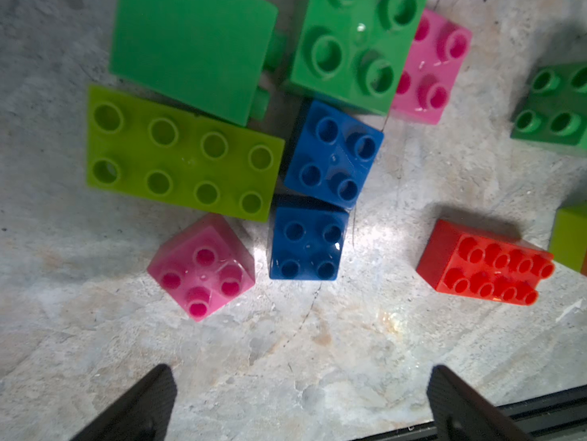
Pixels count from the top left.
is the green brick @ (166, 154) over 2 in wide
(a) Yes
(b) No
b
